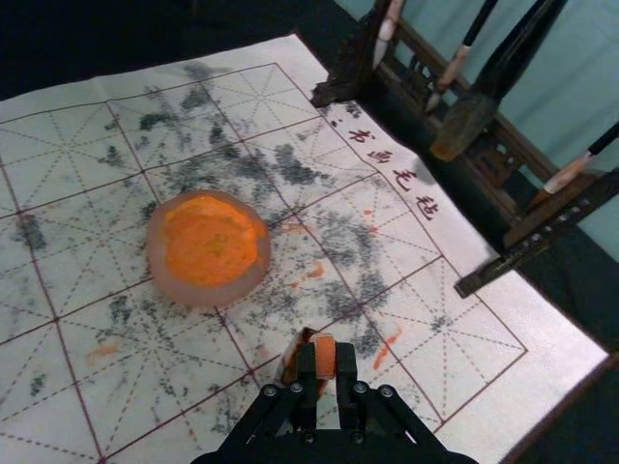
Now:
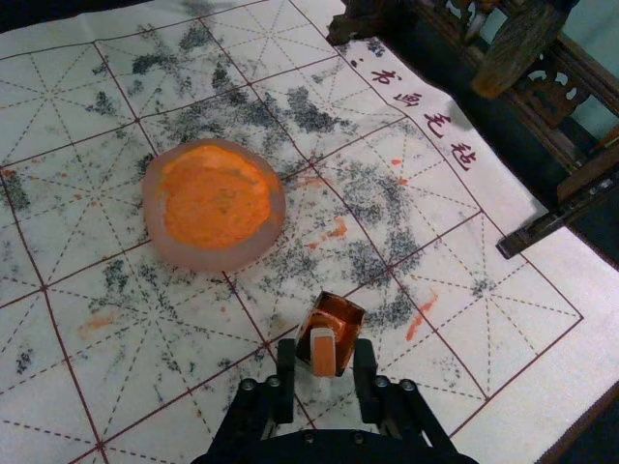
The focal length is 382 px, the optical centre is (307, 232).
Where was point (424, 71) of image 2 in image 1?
[394, 131]
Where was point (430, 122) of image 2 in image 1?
[399, 177]
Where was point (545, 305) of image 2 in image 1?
[494, 340]
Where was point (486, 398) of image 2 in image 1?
[442, 421]
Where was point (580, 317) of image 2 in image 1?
[525, 350]
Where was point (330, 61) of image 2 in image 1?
[313, 121]
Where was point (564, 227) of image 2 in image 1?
[512, 271]
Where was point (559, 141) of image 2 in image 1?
[502, 199]
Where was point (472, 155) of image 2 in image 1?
[434, 206]
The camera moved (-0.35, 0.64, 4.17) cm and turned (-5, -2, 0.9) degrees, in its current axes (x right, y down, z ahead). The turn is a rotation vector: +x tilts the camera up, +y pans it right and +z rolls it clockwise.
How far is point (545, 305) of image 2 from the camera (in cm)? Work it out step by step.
In image 1: (494, 340)
Lens distortion: small
Without the rotation = (494, 340) rotated by (5, 2, -0.9) degrees = (508, 303)
Disparity in x = 508 - 545 = -37 px
Pixels from centre = 508 - 307 = 201 px
Depth = (focal length * move right - pixels from centre * move ahead) / disparity = (382 * (-0.35) - 201 * 4.17) / (-37) = (-133.7 - 838.17) / (-37) = -971.87 / (-37) = 26.3 cm
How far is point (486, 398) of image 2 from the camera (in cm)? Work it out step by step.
In image 1: (442, 421)
Lens distortion: small
Without the rotation = (442, 421) rotated by (5, 2, -0.9) degrees = (454, 381)
Disparity in x = 454 - 486 = -32 px
Pixels from centre = 454 - 307 = 147 px
Depth = (focal length * move right - pixels from centre * move ahead) / disparity = (382 * (-0.35) - 147 * 4.17) / (-32) = (-133.7 - 612.99) / (-32) = -746.69 / (-32) = 23.3 cm
